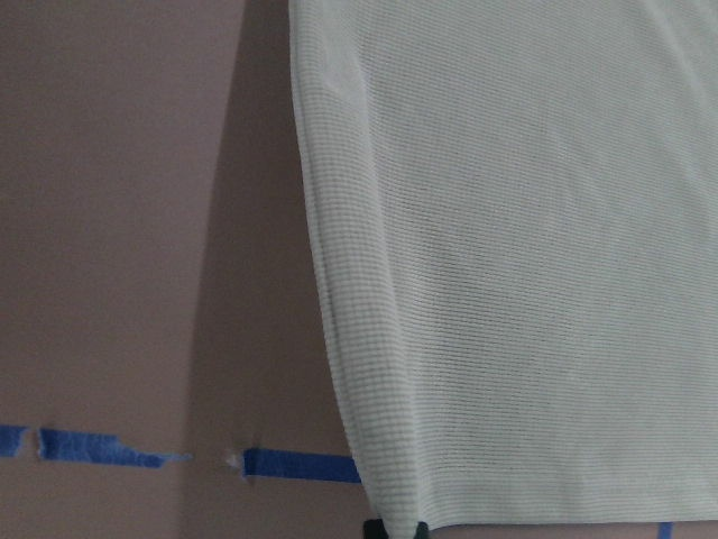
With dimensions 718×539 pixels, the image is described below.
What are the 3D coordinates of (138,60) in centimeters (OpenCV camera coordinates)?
(-8.0, -7.7, 18.9)

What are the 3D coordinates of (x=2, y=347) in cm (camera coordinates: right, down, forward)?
(-11.6, 2.4, 16.9)

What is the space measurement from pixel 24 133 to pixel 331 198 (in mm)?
106

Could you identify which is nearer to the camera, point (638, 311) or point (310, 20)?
point (310, 20)

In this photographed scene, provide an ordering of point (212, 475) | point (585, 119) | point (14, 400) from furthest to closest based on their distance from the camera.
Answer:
point (585, 119) > point (212, 475) > point (14, 400)

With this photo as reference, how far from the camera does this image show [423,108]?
22.9 centimetres

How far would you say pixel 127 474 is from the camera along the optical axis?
0.180m

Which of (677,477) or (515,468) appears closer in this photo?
(515,468)

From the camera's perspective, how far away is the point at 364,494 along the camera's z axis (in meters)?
0.210

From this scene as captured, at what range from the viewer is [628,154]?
27.4 cm

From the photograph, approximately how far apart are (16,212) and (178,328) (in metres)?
0.065

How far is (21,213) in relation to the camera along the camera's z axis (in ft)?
0.569

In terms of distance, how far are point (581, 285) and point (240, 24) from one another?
0.634 ft

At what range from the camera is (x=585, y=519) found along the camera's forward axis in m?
0.246

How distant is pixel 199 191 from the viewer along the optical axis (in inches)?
7.65

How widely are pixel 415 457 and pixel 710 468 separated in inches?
8.82

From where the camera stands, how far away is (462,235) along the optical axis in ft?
0.761

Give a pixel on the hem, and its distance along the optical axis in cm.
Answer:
(539, 517), 23.7 cm
